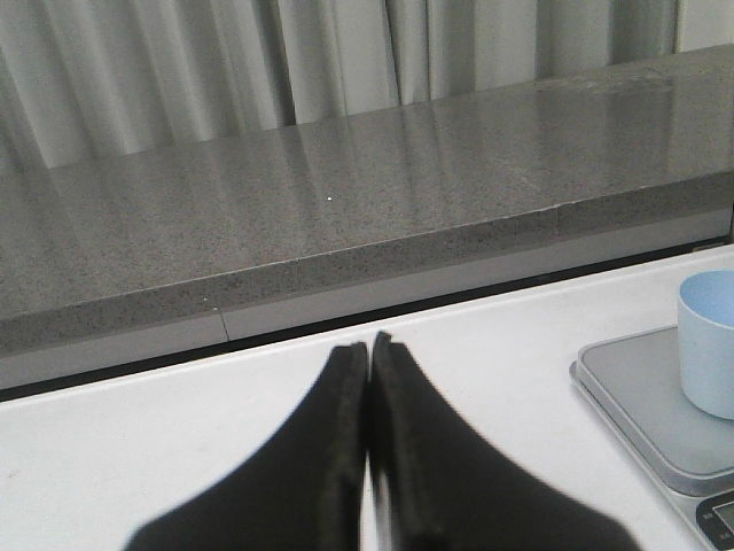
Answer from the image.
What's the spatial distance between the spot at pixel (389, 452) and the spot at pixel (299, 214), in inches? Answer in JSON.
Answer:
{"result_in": 24.0}
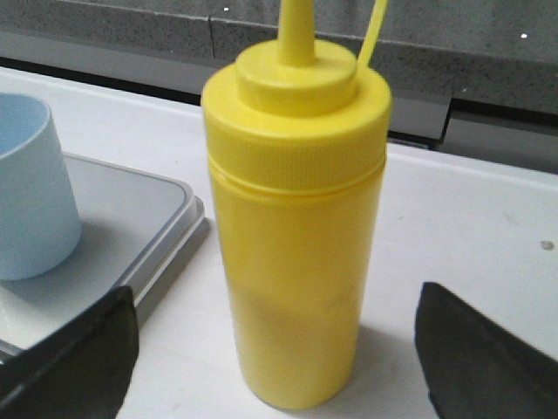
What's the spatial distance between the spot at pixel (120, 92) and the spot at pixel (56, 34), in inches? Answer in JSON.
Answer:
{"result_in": 3.8}
